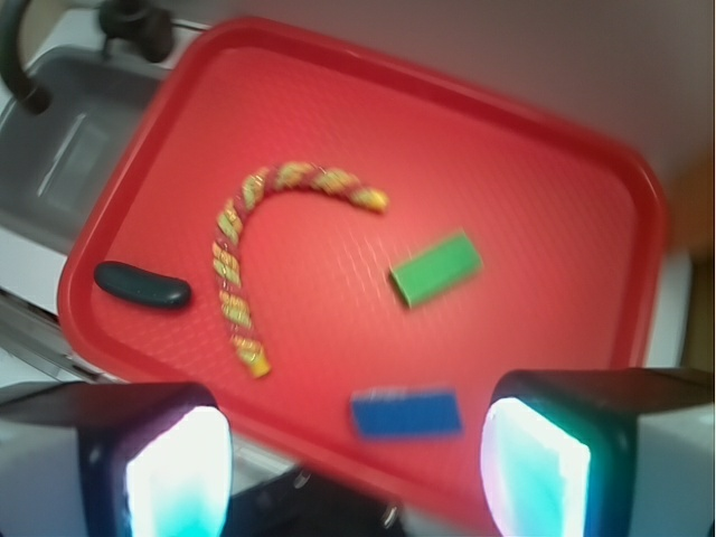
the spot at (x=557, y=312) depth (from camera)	265 mm
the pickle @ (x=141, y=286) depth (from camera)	254 mm
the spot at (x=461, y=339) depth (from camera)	262 mm
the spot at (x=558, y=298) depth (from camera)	267 mm
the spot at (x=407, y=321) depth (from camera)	265 mm
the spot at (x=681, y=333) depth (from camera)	261 mm
